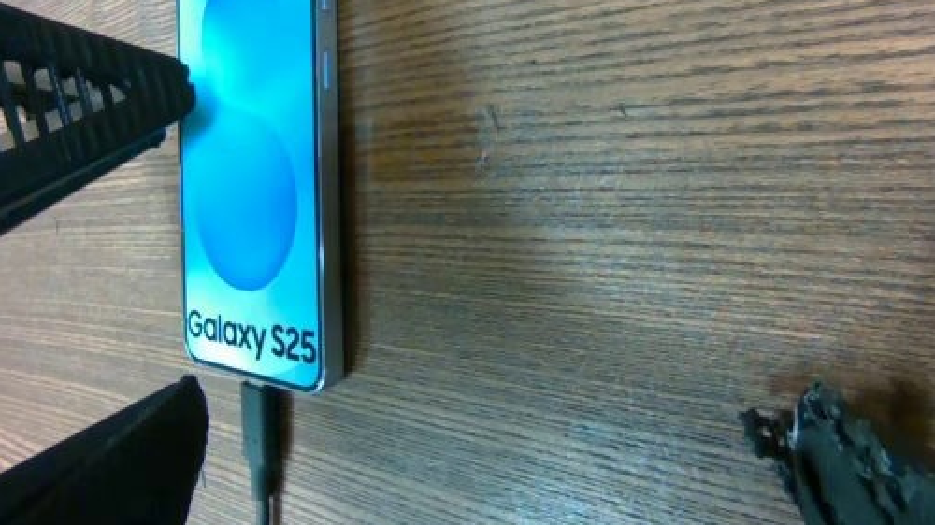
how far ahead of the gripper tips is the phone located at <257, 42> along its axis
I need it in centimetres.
9.5 centimetres.

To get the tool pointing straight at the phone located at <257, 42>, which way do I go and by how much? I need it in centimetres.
Left: 6.7 centimetres and up: 4.0 centimetres.

